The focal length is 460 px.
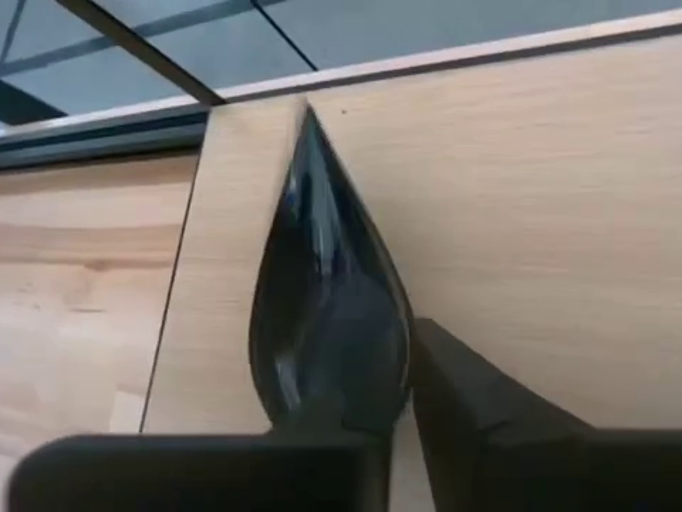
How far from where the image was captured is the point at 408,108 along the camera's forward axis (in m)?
0.153

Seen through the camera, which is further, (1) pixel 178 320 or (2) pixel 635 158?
(1) pixel 178 320

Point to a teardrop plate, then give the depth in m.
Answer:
(328,306), 0.128 m

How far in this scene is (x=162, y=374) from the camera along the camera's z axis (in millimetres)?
175

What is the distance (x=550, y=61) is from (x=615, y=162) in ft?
0.125

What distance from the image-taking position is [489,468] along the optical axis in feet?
0.202

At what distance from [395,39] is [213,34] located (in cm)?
71.7

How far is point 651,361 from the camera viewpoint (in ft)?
0.343

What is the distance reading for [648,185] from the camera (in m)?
0.114

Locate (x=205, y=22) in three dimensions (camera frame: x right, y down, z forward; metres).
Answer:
(-0.482, -0.834, 1.669)

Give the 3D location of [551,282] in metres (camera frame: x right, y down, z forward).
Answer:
(0.056, 0.007, 0.119)

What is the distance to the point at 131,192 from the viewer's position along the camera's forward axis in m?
0.283

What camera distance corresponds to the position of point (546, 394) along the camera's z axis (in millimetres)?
113

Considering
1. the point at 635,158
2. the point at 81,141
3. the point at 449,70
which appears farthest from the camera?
the point at 81,141

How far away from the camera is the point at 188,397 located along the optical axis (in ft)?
0.547

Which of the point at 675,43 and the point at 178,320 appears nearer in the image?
the point at 675,43

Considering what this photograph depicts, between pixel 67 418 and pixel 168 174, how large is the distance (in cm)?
14.6

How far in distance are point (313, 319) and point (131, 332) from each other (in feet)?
0.536
